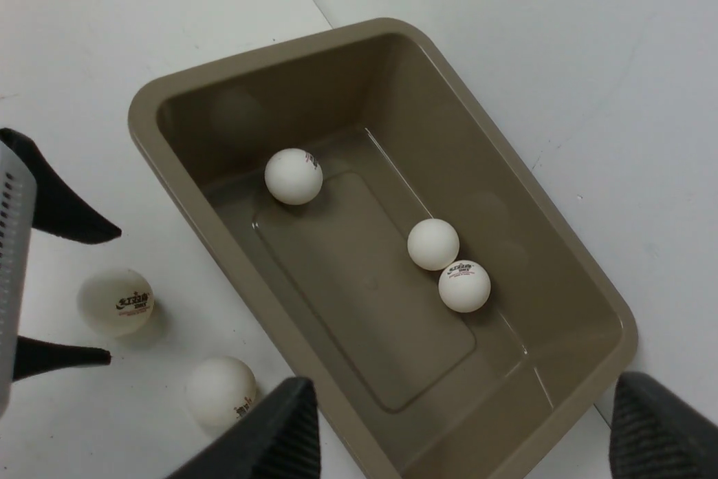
From where the picture was taken, the white table tennis ball seen at (294, 174) is about 17.1 inches away.
In reality, the white table tennis ball seen at (294, 174) is 1.5 inches wide.
